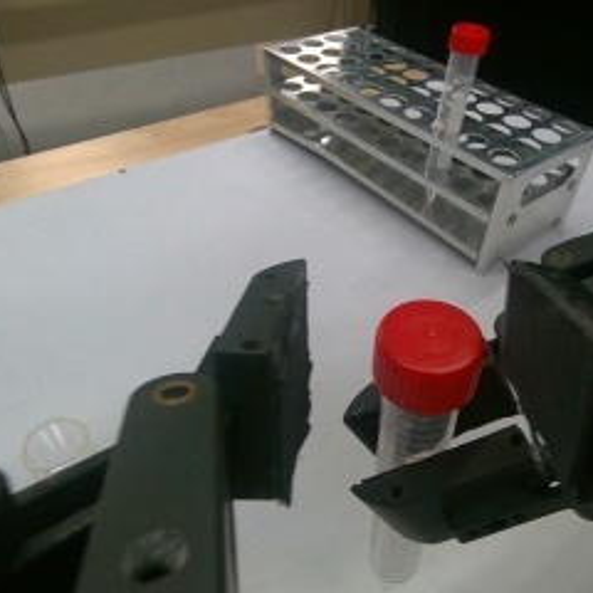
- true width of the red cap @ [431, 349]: 2 cm
